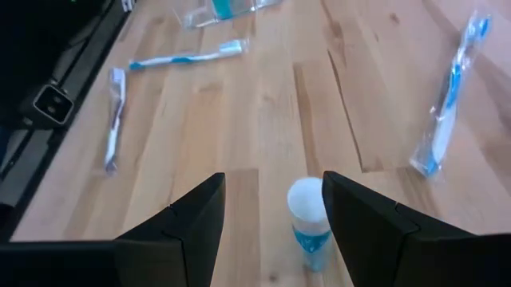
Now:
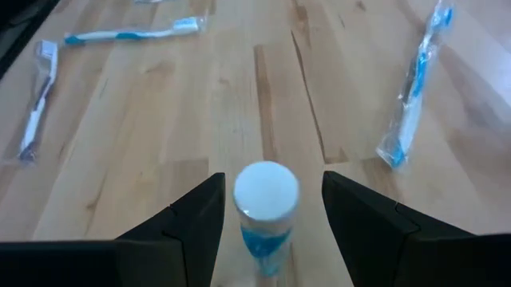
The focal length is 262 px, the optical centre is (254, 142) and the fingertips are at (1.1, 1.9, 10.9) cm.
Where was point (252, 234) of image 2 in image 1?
[301, 233]
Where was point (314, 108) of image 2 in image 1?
[351, 121]
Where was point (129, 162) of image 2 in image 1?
[191, 171]
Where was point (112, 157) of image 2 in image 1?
[177, 167]
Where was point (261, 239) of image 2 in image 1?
[307, 237]
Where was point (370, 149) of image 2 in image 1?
[405, 159]
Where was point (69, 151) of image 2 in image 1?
[141, 162]
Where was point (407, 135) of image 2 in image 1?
[440, 145]
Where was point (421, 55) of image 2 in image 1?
[455, 68]
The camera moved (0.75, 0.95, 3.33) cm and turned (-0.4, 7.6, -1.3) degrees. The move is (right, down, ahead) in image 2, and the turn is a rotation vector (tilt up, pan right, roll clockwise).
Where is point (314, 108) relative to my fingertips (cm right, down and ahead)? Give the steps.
Match in image 1: (351, 121)
Lens distortion: small
Without the rotation = (351, 121) rotated by (0.4, -7.6, 1.3) degrees = (314, 122)
Shift in y = 122 - 108 = 14 px
Pixels from centre = 122 - 142 = -20 px
Depth = (focal length · move down - pixels from centre · move ahead) / shift = (262 · 0.95 - (-20) · 3.33) / 14 = (248.9 - (-66.6)) / 14 = 315.5 / 14 = 22.5 cm
Right of the camera = (x - centre x) · depth / focal length = (314 - 254) · 22.5 / 262 = 5.2 cm
Down from the camera = (y - centre y) · depth / focal length = (108 - 142) · 22.5 / 262 = -2.9 cm
From the fingertips = (right, down, depth) - fingertips = (5.2, -2.9, 22.5) - (1.1, 1.9, 10.9) = (4.1, -4.8, 11.6) cm
Between the fingers? no
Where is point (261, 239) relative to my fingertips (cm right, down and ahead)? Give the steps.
Match in image 1: (307, 237)
Lens distortion: small
Without the rotation = (307, 237) rotated by (0.4, -7.6, 1.3) degrees = (269, 234)
Shift in x = 269 - 261 = 8 px, too small to triangulate
Depth ≈ 9.7 cm
Right of the camera = (x - centre x) · depth / focal length = (261 - 254) · 9.7 / 262 = 0.3 cm
Down from the camera = (y - centre y) · depth / focal length = (239 - 142) · 9.7 / 262 = 3.6 cm
From the fingertips = (right, down, depth) - fingertips = (0.3, 3.6, 9.7) - (1.1, 1.9, 10.9) = (-0.8, 1.7, -1.2) cm
Between the fingers? maybe
